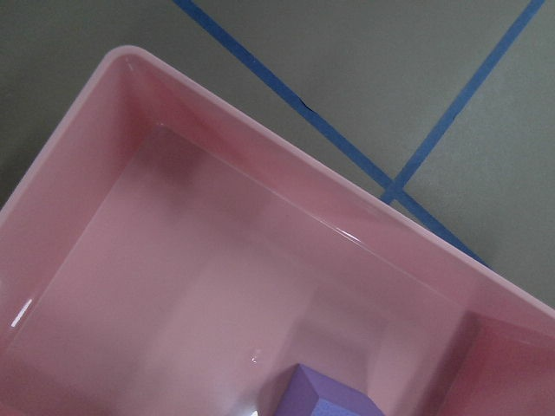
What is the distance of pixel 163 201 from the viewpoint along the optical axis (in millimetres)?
294

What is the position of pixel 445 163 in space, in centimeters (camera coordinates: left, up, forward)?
(-13.7, 3.8, 32.9)

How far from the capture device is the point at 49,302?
0.917 feet

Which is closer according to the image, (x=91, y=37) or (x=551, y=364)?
(x=551, y=364)

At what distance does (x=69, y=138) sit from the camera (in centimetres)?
20.2

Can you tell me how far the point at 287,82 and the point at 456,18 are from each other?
15.7 centimetres

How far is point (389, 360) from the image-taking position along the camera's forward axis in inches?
12.33

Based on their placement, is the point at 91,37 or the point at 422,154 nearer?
the point at 91,37

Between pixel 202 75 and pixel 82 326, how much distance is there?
7.93 inches

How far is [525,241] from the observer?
0.336 metres

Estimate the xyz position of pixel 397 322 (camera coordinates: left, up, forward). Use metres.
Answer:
(-0.094, -0.089, 0.315)

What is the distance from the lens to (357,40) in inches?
12.75

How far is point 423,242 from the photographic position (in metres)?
0.226

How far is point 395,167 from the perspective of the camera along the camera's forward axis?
1.062ft

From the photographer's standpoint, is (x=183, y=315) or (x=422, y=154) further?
(x=422, y=154)

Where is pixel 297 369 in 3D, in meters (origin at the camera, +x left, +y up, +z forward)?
(-0.015, -0.119, 0.300)

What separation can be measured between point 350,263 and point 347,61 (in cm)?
16.1

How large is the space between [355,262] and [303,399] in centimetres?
10.6

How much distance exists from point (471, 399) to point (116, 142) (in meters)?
0.314

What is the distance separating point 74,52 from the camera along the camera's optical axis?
11.55 inches

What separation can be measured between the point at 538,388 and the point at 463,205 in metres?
0.140
